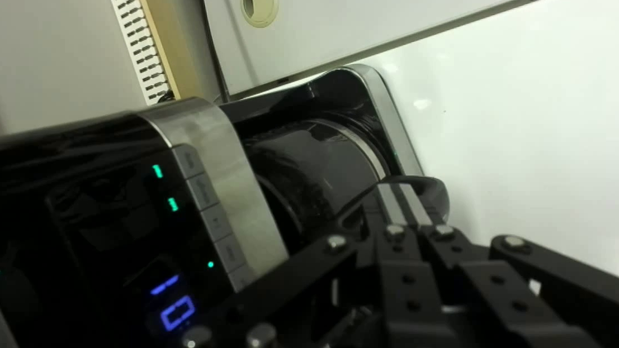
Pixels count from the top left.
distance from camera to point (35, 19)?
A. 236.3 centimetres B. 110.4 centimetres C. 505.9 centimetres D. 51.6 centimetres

D.

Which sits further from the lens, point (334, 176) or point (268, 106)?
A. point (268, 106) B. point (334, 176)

A.

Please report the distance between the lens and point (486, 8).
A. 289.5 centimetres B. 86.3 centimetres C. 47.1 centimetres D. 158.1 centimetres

C.

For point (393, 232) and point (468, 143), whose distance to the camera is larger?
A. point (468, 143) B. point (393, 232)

A.

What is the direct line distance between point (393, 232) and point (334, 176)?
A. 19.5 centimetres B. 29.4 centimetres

A.

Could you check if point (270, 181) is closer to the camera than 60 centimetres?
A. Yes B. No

A.

